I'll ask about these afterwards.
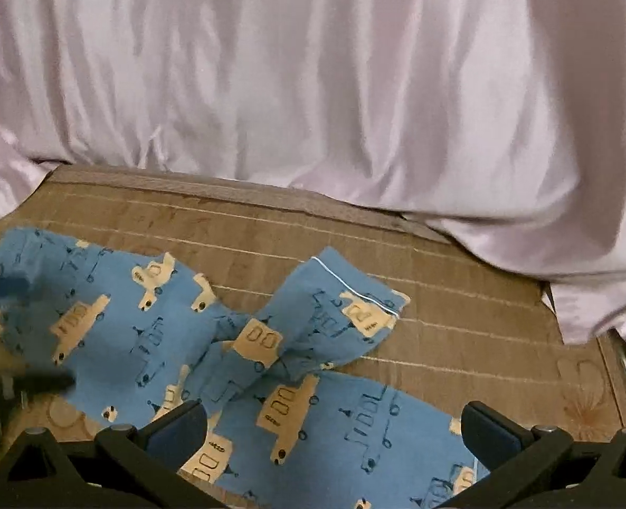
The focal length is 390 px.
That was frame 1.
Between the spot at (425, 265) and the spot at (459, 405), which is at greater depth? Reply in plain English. The spot at (425, 265), it's more distant.
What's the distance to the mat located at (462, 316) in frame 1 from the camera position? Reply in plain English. Maybe 0.475 m.
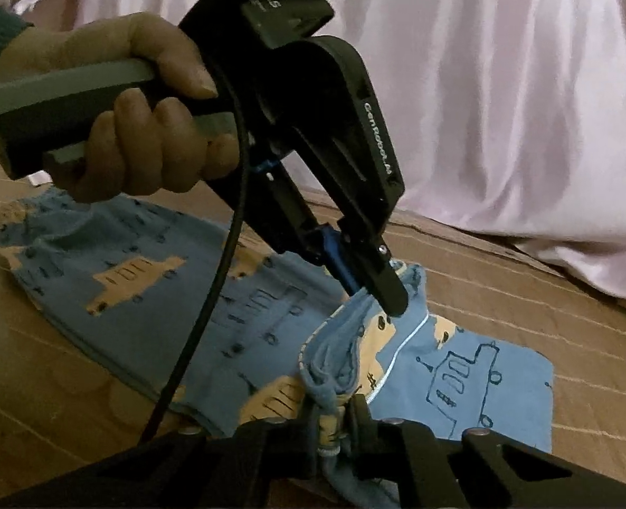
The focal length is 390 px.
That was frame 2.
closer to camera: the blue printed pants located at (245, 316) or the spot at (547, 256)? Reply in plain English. The blue printed pants located at (245, 316) is in front.
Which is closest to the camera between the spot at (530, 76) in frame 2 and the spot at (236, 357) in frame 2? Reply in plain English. I'd say the spot at (236, 357) in frame 2.
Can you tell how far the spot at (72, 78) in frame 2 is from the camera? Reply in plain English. 0.121 m, roughly.
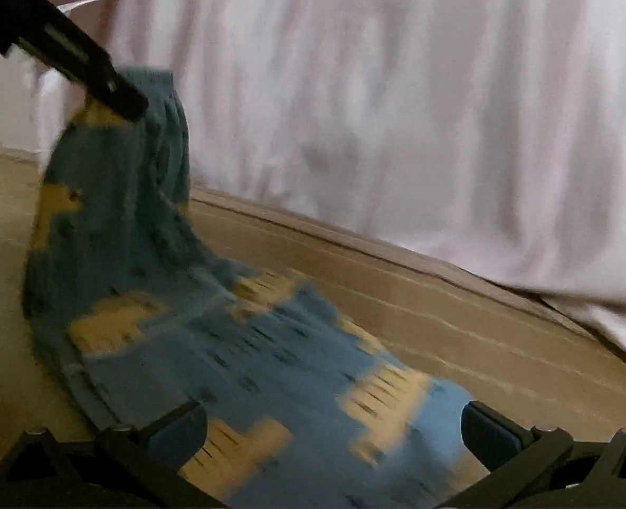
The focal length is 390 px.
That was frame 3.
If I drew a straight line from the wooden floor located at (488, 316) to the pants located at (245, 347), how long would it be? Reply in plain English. ~0.278 m
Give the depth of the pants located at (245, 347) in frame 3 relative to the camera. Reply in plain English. 0.273 m, roughly.
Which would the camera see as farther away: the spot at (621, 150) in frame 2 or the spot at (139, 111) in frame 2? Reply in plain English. The spot at (621, 150) in frame 2.
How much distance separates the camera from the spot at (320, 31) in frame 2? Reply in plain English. Somewhere near 0.451 m.
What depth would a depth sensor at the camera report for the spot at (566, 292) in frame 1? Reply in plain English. Close to 0.490 m.
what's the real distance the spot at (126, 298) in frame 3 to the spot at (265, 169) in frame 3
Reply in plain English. approx 0.314 m
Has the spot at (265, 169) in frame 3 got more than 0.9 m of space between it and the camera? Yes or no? no
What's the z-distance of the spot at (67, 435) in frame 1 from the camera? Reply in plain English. Close to 0.301 m.
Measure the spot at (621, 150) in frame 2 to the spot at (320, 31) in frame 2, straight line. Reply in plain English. Somewhere around 0.406 m.
